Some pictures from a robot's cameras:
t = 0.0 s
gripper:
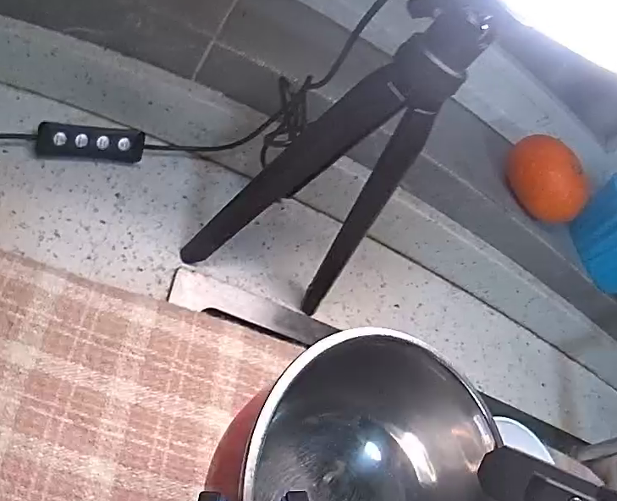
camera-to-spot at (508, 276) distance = 42.5 centimetres.
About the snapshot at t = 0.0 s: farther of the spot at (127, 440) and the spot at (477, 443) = The spot at (127, 440).
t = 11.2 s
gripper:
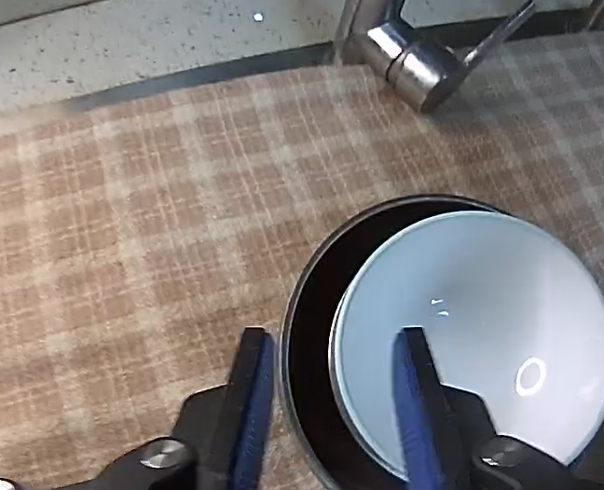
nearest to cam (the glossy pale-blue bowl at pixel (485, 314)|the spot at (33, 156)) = The glossy pale-blue bowl at pixel (485, 314).
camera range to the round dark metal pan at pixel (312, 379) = 20.9 centimetres.
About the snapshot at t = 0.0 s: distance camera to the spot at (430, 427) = 17.5 centimetres.
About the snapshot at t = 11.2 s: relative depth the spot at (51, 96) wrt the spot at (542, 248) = 14.1 centimetres.
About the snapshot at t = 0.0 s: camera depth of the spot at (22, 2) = 27.1 centimetres.
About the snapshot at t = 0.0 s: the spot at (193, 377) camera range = 23.8 centimetres.
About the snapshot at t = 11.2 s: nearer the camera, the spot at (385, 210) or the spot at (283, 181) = The spot at (385, 210).
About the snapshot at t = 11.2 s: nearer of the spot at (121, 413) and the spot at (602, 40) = The spot at (121, 413).
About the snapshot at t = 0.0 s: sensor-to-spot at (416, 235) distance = 40.1 centimetres.
